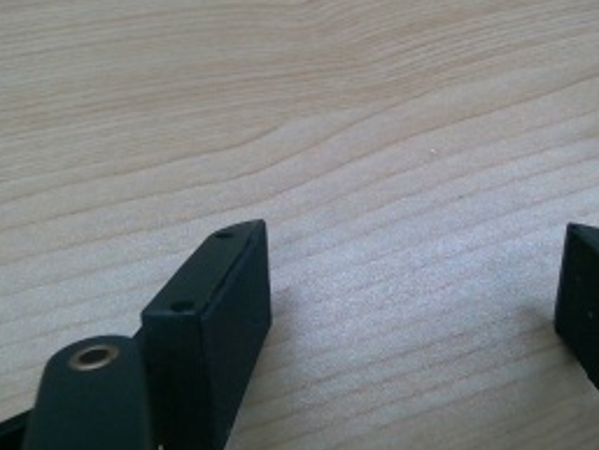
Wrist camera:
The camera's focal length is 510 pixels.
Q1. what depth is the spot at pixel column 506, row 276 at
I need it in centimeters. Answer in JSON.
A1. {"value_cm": 10.8}

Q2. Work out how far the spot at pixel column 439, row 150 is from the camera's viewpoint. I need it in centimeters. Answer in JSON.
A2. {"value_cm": 12.8}

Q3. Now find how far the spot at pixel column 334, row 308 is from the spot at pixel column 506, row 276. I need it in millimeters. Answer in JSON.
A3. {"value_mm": 39}

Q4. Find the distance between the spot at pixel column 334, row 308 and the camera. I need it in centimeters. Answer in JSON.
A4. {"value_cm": 10.9}

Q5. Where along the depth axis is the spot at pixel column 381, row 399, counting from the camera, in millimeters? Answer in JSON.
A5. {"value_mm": 98}

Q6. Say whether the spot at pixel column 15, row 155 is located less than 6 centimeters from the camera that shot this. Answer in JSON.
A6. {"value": false}

